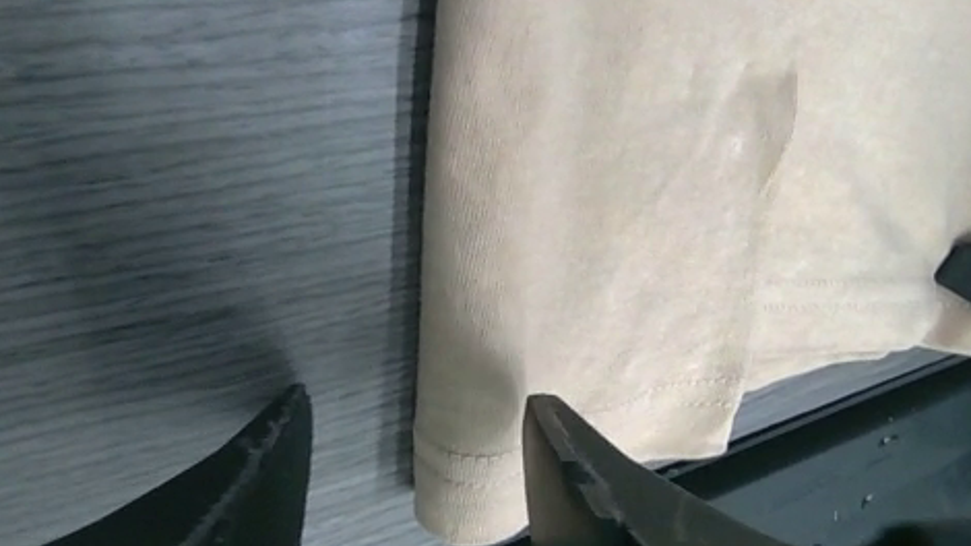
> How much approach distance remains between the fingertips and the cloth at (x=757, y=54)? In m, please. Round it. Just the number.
0.07
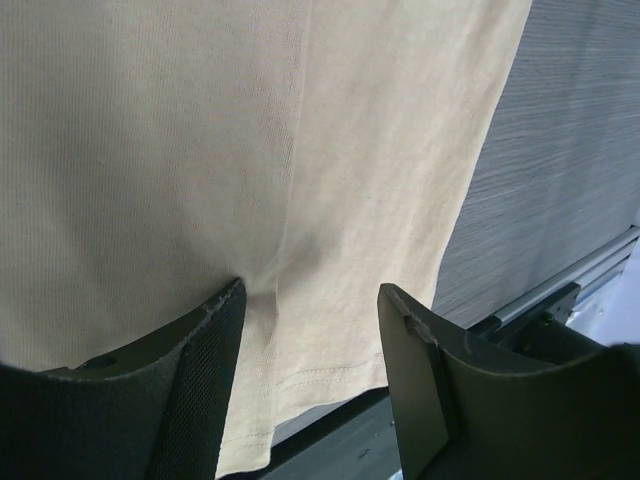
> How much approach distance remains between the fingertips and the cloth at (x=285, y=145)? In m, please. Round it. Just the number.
0.03
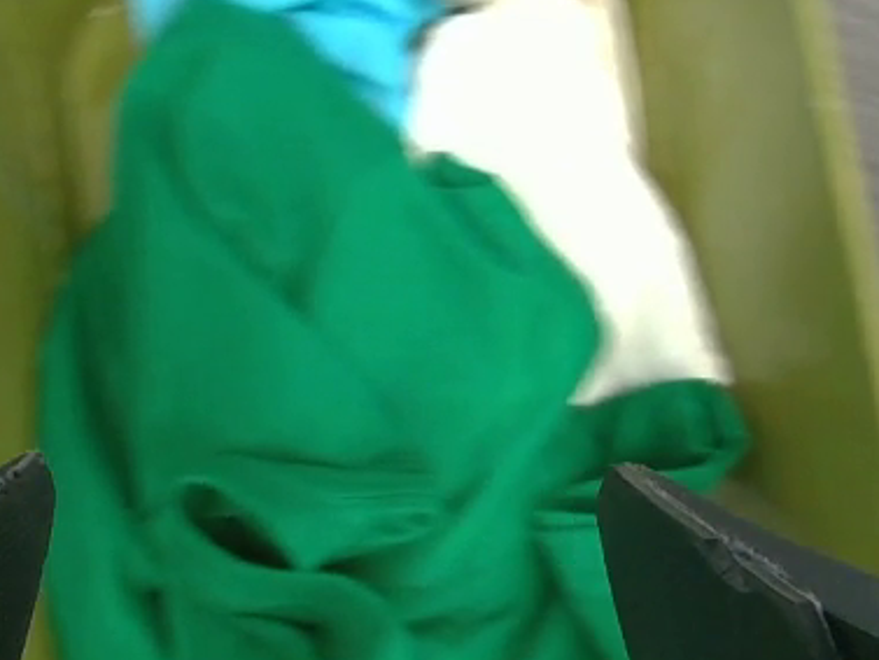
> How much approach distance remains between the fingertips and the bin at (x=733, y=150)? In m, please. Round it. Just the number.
0.17
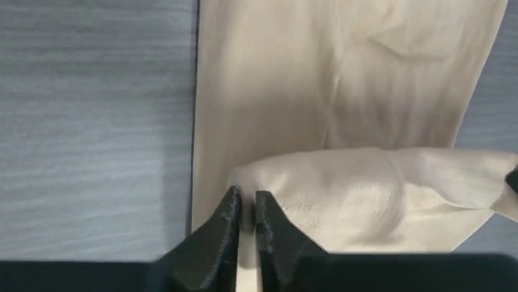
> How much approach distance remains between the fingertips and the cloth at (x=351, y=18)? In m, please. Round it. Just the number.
0.12
